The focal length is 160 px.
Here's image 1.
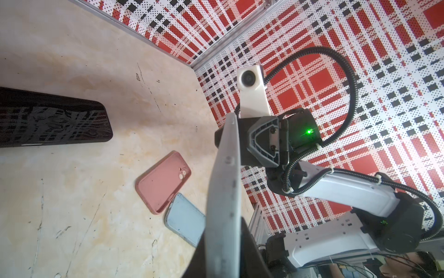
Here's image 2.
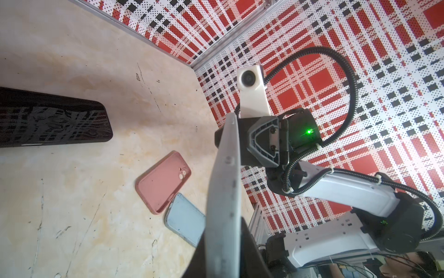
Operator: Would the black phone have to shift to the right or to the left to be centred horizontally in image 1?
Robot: Right
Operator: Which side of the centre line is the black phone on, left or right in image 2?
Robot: Left
